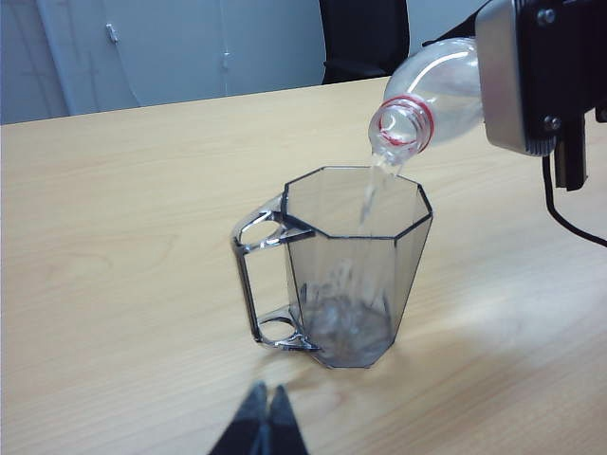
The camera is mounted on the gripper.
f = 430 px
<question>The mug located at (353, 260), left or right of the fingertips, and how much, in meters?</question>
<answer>Right 0.028 m.</answer>
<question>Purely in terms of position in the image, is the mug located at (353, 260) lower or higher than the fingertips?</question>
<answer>Higher.</answer>
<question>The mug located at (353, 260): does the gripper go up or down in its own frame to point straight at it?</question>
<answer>Down.</answer>
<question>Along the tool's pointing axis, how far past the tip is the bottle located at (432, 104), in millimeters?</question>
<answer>Approx. 169 mm.</answer>
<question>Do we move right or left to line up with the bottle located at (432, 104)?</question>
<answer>Right.</answer>
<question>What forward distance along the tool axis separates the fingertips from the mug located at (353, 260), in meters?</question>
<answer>Approx. 0.111 m.</answer>
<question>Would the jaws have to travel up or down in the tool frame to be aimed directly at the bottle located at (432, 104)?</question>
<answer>Up.</answer>
